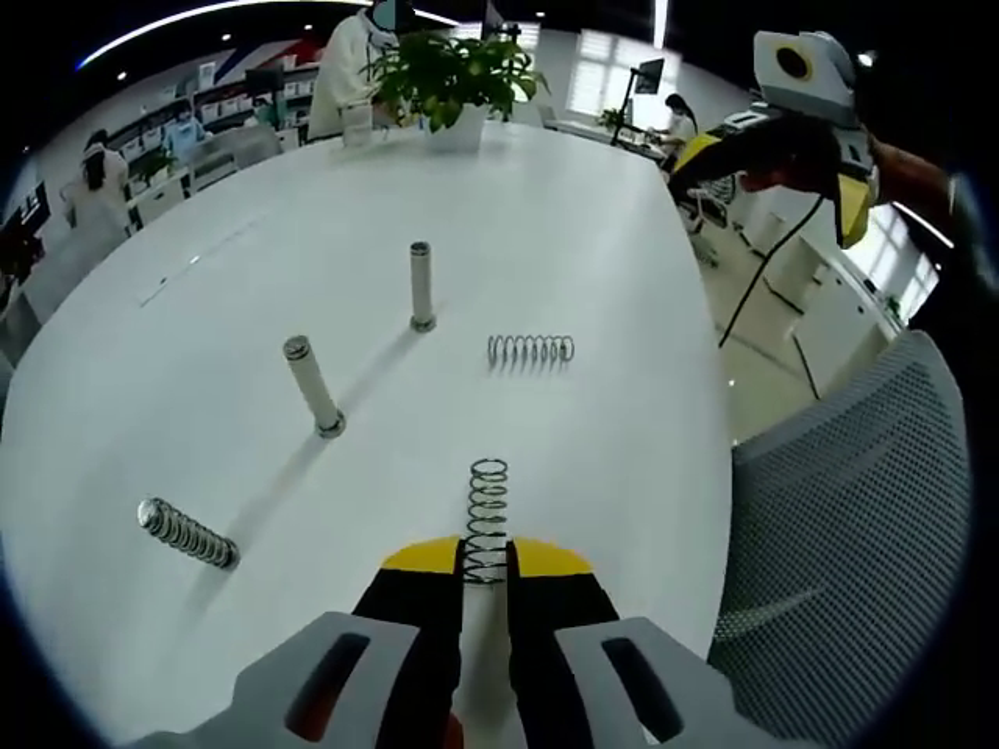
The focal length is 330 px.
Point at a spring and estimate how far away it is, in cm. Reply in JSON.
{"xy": [484, 560], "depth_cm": 12.7}
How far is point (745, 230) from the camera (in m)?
3.262
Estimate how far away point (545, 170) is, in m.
0.562
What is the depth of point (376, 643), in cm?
4.7
